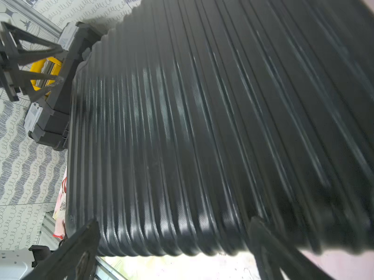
Camera-wise, pixel column 41, row 261 or pixel column 267, row 243, which is closer? Answer in a sentence. Pixel column 267, row 243 is closer to the camera.
depth of pixel column 1, row 69
(in millimeters) Roughly is fine. Answer in a sentence. That's 210 millimeters.
From the camera's point of view, how much farther is pixel column 11, row 184 than pixel column 130, row 108? (in millimeters) Roughly is fine. Tell me briefly. Something like 344 millimeters.
Is pixel column 61, row 134 farther from the camera than pixel column 305, row 251, or is it the other way around? Answer in a sentence. I think pixel column 61, row 134.
Pixel column 130, row 108 to pixel column 267, row 243, how far? (in millimeters) Roughly is fine. Answer in a sentence. It's about 177 millimeters.
I need the actual distance from pixel column 1, row 69 to pixel column 61, row 134, not the on-screen one. (in millimeters) Roughly is fine. Answer in a sentence. That's roughly 332 millimeters.
